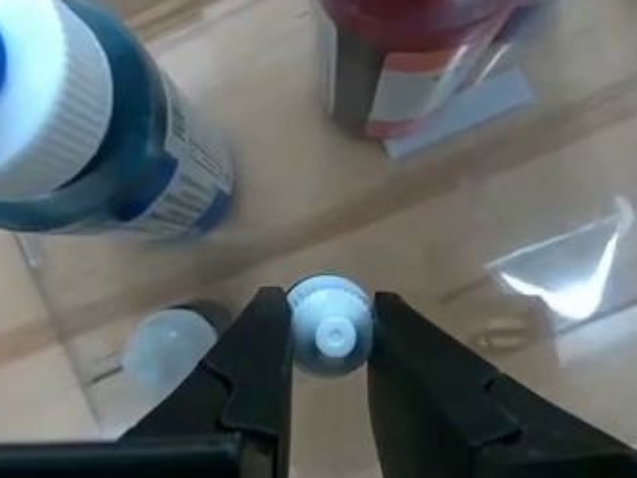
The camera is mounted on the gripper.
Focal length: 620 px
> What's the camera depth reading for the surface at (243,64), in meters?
0.162
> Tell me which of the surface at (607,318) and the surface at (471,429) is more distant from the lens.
surface at (607,318)
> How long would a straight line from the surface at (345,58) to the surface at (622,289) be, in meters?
0.099
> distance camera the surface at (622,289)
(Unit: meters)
0.158
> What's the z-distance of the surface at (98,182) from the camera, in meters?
0.081
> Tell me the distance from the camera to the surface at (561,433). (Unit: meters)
0.064
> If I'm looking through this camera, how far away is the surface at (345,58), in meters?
0.103
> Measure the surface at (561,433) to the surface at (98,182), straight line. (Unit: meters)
0.063
